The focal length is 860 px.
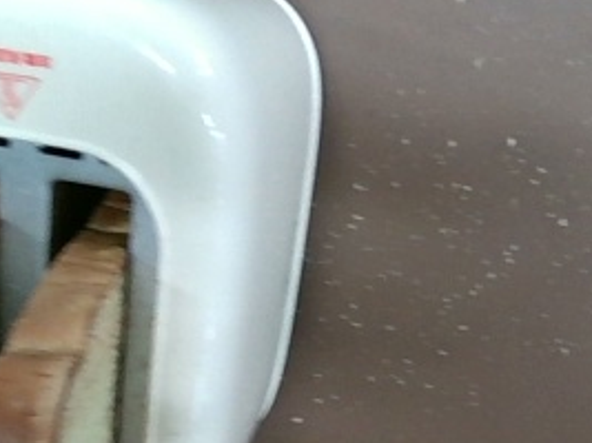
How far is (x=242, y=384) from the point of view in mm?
300

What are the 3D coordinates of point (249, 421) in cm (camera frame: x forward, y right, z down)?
(34.9, -1.9, 8.2)

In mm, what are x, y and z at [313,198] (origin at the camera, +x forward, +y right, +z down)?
(411, 9, -10)

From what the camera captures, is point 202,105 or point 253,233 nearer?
point 202,105

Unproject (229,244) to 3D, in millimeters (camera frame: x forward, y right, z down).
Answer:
(260, -19, 7)

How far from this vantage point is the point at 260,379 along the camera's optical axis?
1.163 ft

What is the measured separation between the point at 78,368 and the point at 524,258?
249 mm

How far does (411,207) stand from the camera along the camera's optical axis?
406mm

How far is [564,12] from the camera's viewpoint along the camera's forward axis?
374 mm

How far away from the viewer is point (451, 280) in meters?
0.412

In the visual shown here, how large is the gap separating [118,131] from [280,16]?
0.434 feet

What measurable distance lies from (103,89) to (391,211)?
19.3 centimetres

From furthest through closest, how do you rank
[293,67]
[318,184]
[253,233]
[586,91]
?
1. [318,184]
2. [586,91]
3. [293,67]
4. [253,233]

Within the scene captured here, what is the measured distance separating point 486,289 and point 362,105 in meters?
0.106

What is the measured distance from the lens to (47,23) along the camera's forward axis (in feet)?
0.795

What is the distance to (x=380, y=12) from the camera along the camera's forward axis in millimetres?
386

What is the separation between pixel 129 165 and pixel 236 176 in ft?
0.099

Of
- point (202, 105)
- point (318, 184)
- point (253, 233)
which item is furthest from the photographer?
point (318, 184)

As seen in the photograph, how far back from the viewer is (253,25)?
0.301m

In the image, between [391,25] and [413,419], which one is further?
[413,419]

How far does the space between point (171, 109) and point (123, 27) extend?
2.5 cm

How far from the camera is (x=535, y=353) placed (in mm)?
414

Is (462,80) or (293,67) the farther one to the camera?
(462,80)
